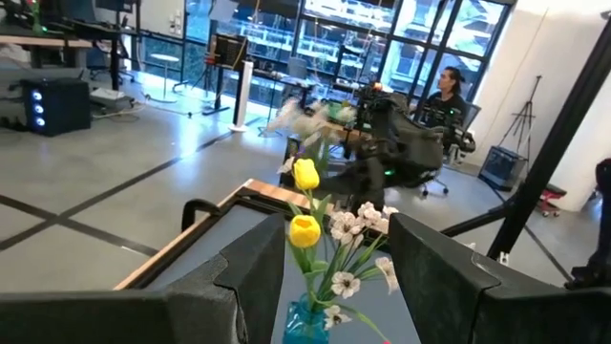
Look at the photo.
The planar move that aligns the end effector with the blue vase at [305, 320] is 1.5 centimeters to the left and 30.8 centimeters down.
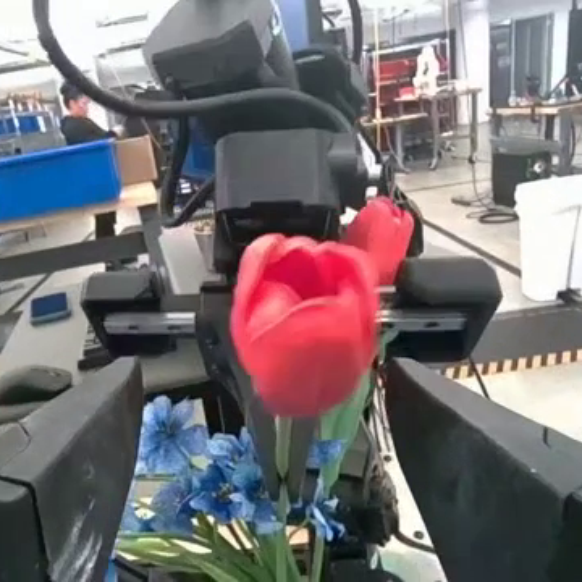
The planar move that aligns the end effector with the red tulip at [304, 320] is 1.2 centimeters to the right and 0.1 centimeters up.
